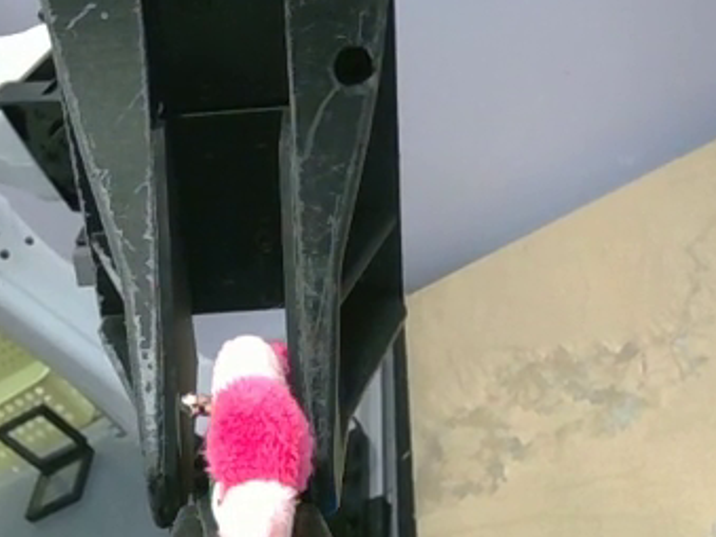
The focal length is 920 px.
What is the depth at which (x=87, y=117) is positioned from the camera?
17.4cm

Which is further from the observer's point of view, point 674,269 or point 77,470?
point 77,470

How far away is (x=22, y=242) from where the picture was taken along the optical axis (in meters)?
0.53

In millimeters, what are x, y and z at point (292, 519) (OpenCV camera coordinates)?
(-9, 33, 121)

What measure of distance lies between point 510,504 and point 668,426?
10.7 centimetres

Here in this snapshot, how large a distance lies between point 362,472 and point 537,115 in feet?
1.05

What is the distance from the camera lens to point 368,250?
196 millimetres

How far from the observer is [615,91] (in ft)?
2.46

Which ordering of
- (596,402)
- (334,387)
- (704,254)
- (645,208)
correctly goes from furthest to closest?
(645,208), (704,254), (596,402), (334,387)

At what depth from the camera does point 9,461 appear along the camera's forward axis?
100.6cm

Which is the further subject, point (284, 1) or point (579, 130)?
point (579, 130)

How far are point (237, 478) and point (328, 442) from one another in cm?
3.0

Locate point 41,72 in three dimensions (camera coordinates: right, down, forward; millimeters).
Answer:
(-131, -80, 368)

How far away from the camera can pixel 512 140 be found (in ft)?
2.54

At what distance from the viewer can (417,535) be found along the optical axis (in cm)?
61.4

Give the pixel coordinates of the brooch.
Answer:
[197, 404]

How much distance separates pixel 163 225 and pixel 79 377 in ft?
1.26

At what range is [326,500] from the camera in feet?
0.50
